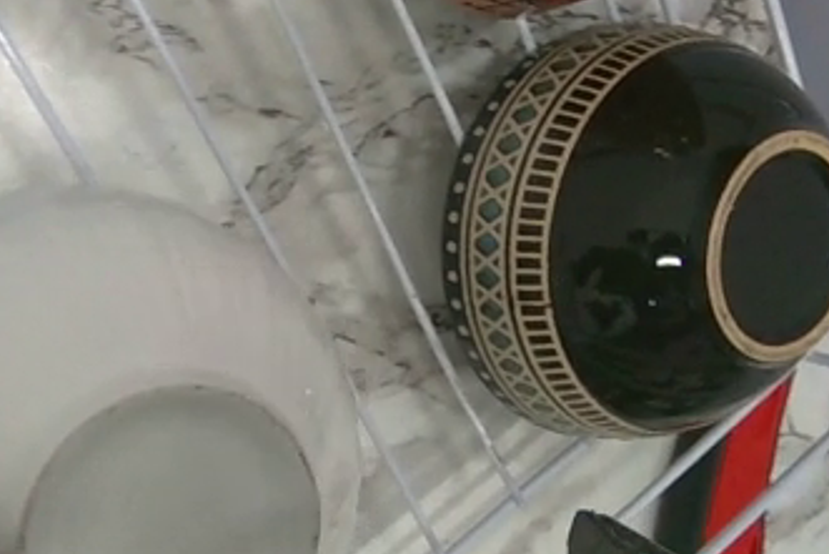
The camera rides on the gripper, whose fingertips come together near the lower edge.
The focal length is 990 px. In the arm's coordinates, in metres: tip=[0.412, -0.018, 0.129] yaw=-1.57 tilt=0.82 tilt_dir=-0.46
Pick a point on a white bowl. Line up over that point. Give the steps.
White bowl: pixel (81, 470)
Spot straight below the gripper: (250, 526)
Offset right in the picture: about -0.026 m
Offset up in the picture: about 0.012 m
Picture right, in the arm's axes = (cos(yaw), sin(yaw)) = (cos(-1.57), sin(-1.57)) = (0.001, -1.000)
Picture up, in the arm's axes = (-sin(yaw), cos(yaw)) = (1.000, 0.001)
Move = offset right * picture right + offset up * picture up = -0.026 * (0.001, -1.000) + 0.012 * (1.000, 0.001) = (0.012, 0.026) m
Target = tip + move = (0.412, -0.018) + (0.012, 0.026) = (0.424, 0.008) m
Distance to move = sqrt(0.012^2 + 0.026^2) = 0.029 m
Lined up before the move (within 0.02 m)? 0.029 >= 0.02, so no
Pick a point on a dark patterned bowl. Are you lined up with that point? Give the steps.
Dark patterned bowl: pixel (657, 231)
Spot straight below the gripper: (250, 526)
Offset right in the picture: about 0.108 m
Offset up in the picture: about 0.047 m
Picture right, in the arm's axes = (cos(yaw), sin(yaw)) = (cos(-1.57), sin(-1.57)) = (0.001, -1.000)
Picture up, in the arm's axes = (-sin(yaw), cos(yaw)) = (1.000, 0.001)
Move = offset right * picture right + offset up * picture up = 0.108 * (0.001, -1.000) + 0.047 * (1.000, 0.001) = (0.047, -0.108) m
Target = tip + move = (0.412, -0.018) + (0.047, -0.108) = (0.459, -0.126) m
Distance to move = sqrt(0.047^2 + (-0.108)^2) = 0.118 m
Lined up (within 0.02 m)? 0.118 >= 0.02, so no
